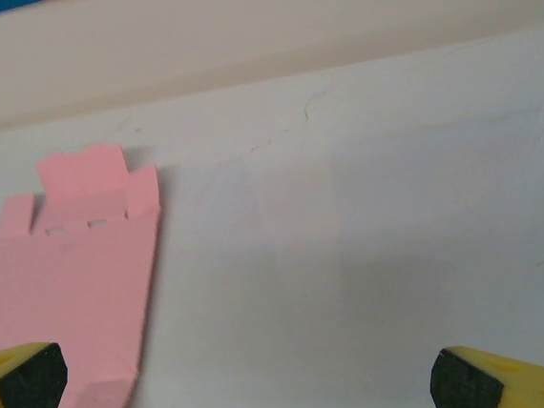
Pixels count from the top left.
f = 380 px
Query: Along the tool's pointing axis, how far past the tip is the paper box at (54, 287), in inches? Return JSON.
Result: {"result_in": 7.3}
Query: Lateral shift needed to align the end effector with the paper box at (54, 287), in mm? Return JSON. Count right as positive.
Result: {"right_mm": -160}
